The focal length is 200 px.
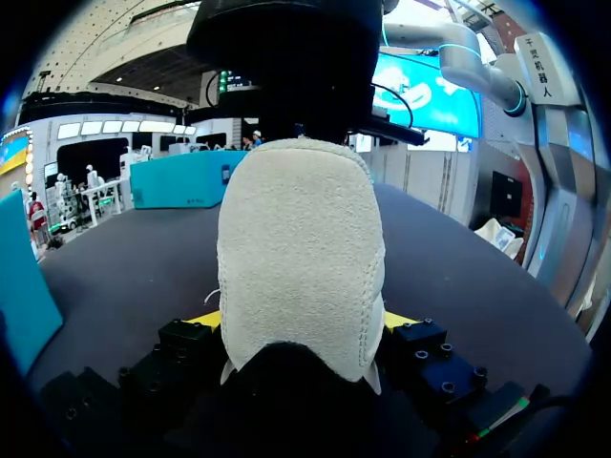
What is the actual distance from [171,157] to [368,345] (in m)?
0.541

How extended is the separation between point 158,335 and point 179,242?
184mm

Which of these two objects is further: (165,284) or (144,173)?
(144,173)

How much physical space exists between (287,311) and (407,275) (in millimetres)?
195

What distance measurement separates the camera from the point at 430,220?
42.1 cm

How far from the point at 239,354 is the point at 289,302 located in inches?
1.22

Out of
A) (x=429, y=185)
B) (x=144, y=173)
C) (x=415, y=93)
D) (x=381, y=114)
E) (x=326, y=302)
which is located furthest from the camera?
(x=429, y=185)

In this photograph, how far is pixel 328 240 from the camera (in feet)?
0.219

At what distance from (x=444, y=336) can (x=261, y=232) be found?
9.0cm

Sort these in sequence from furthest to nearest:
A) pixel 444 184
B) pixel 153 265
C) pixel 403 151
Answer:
pixel 403 151, pixel 444 184, pixel 153 265

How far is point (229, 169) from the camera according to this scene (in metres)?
0.540

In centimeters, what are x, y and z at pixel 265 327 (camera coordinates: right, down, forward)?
(-1.3, 3.3, 6.5)

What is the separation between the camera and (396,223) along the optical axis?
38.5 centimetres

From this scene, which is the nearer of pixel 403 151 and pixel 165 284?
pixel 165 284

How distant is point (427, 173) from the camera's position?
3.485 m

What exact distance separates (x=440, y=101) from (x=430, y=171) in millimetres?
2938

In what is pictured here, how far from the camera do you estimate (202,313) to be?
14.5 centimetres

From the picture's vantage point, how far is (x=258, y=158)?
71mm

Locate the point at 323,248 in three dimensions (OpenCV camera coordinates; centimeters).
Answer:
(0.6, 0.5, 6.6)

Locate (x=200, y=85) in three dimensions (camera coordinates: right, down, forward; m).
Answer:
(-3.280, -4.740, 4.519)

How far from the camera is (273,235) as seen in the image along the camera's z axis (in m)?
0.068

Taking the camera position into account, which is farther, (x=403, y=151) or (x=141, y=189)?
(x=403, y=151)

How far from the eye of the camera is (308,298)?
0.213 ft
